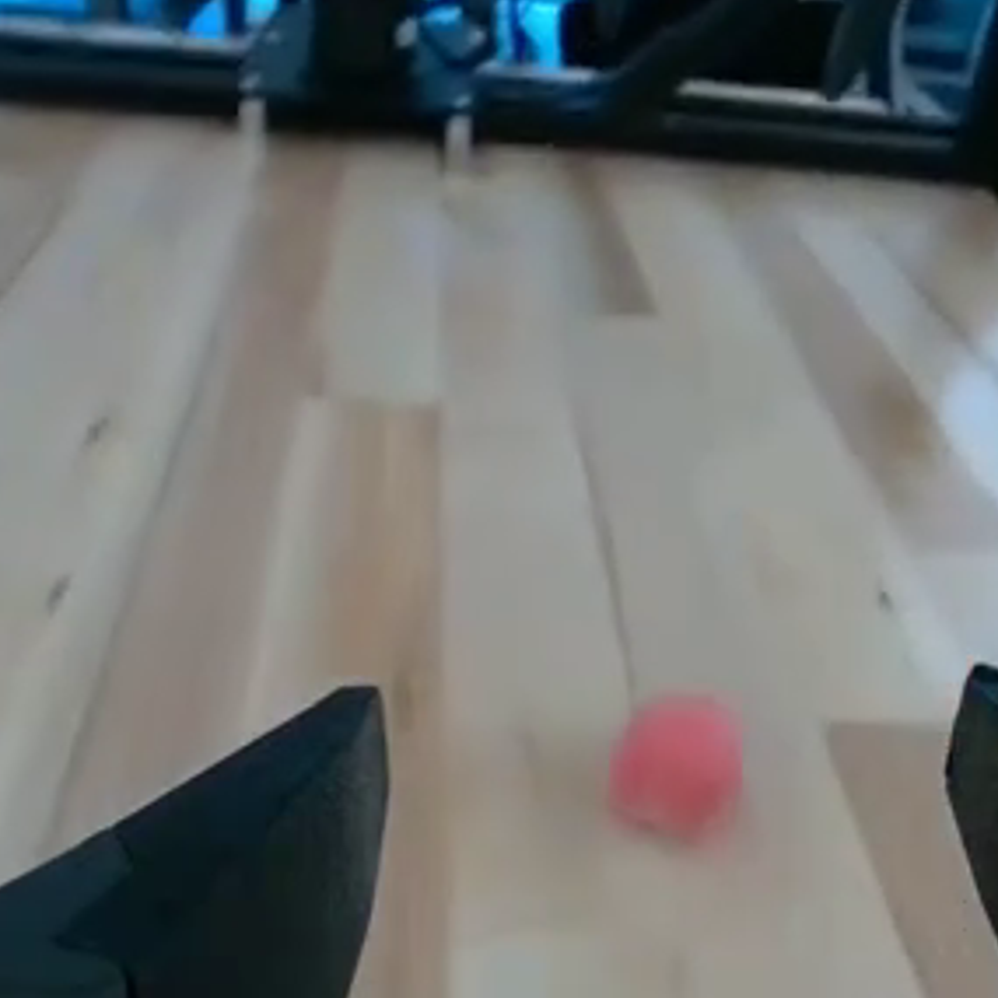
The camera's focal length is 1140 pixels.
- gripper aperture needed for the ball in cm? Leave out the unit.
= 2.7
